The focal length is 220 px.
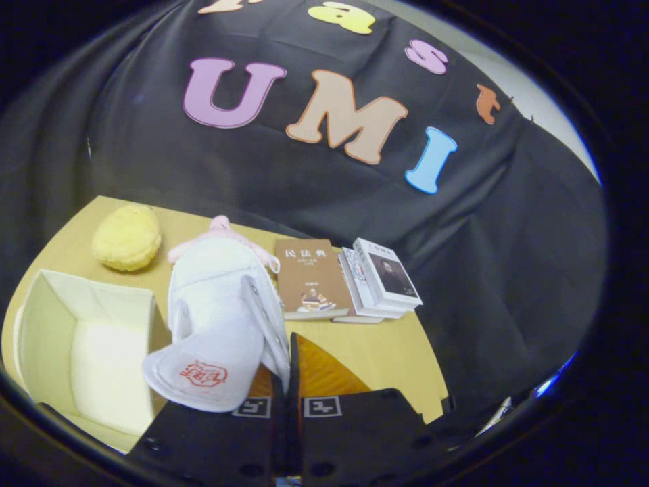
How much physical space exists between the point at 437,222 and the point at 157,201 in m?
1.209

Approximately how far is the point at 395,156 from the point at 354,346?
73.5 cm

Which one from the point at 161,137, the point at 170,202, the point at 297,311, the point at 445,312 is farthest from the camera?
the point at 445,312

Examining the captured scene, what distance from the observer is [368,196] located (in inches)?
33.59

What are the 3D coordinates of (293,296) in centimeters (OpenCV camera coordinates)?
(-6.7, 13.7, 48.3)

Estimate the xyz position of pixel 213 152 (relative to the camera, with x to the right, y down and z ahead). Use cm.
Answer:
(-35.8, -35.9, 61.9)

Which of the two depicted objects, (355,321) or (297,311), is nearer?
(297,311)

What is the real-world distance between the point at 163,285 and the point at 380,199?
0.812 meters

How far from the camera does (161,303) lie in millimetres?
339

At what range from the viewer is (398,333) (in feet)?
1.946

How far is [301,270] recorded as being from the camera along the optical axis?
0.563 metres

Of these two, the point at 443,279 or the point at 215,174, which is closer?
the point at 215,174

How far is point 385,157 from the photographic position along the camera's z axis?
2.461ft

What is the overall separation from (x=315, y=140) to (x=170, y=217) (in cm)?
54.9

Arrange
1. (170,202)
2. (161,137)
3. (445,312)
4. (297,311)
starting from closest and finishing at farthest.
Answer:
(297,311) < (161,137) < (170,202) < (445,312)

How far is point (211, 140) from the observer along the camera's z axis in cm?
58.6

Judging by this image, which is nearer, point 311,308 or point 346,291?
point 311,308

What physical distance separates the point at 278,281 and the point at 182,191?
1.804ft

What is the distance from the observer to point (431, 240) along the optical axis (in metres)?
1.002

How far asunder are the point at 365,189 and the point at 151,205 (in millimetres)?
845

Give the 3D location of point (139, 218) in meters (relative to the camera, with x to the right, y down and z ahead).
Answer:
(-0.419, -0.074, 0.377)

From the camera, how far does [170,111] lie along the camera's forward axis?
46.1cm

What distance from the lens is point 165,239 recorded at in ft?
1.578
